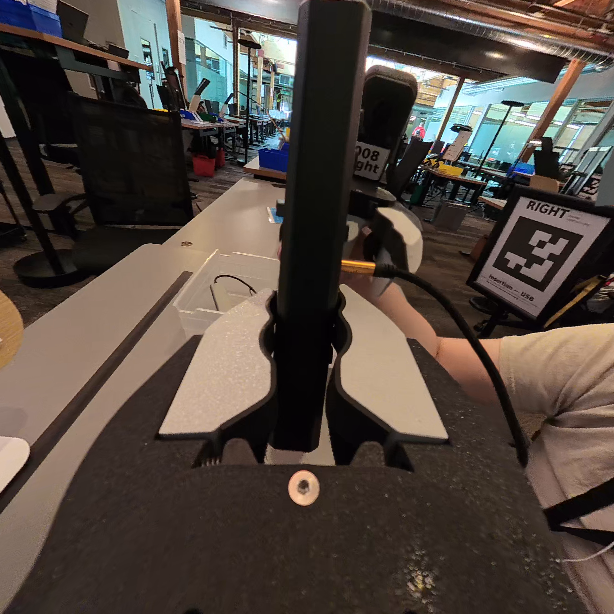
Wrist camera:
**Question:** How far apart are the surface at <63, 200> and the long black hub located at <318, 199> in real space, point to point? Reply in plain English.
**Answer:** Straight-line distance, the surface at <63, 200> to the long black hub located at <318, 199>: 148.6 centimeters.

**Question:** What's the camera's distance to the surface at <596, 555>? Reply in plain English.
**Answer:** The estimated depth of the surface at <596, 555> from the camera is 25.9 centimeters.

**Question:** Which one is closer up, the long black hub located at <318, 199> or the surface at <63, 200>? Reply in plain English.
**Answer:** Between the surface at <63, 200> and the long black hub located at <318, 199>, the nearer to the camera turns out to be the long black hub located at <318, 199>.

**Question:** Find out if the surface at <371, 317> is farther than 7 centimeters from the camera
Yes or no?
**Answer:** yes

